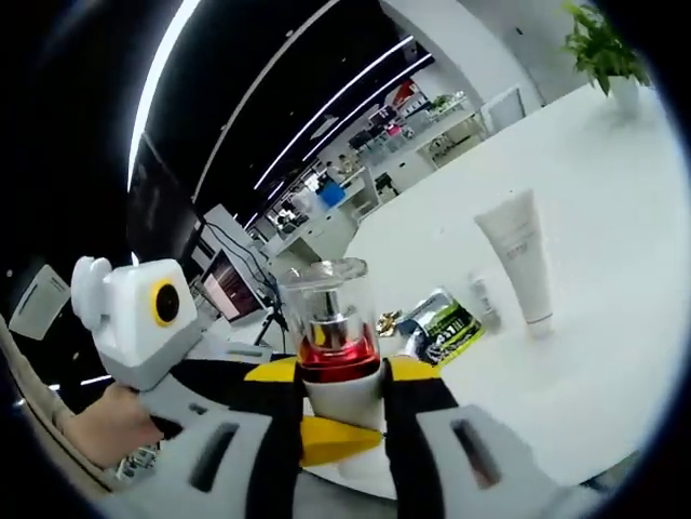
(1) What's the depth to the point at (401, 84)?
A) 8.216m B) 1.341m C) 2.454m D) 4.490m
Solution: D
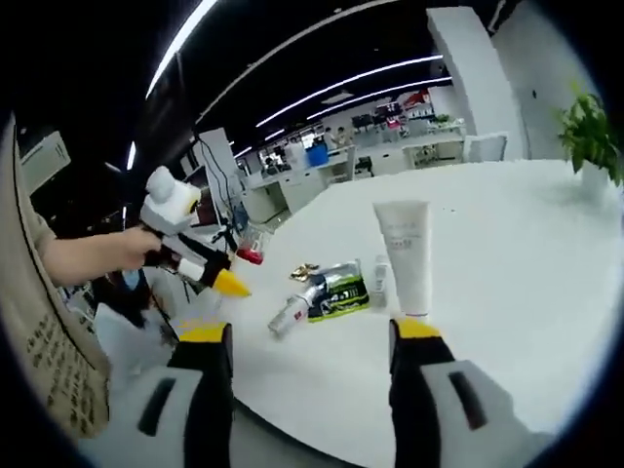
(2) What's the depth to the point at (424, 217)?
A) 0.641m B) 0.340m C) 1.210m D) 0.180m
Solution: D
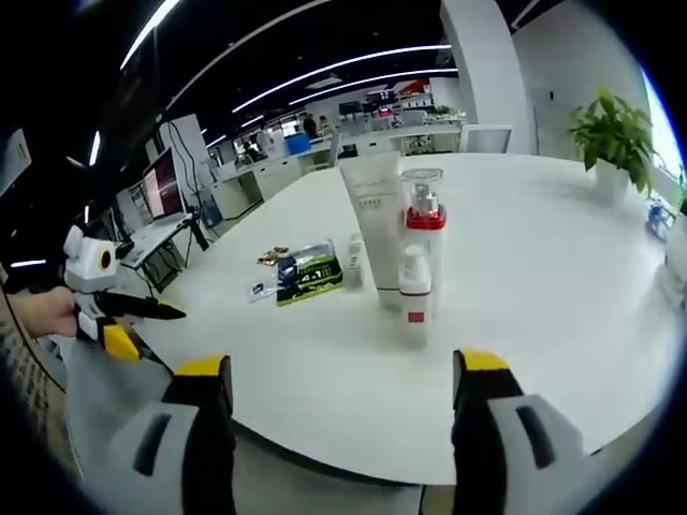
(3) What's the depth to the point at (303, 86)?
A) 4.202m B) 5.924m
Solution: A
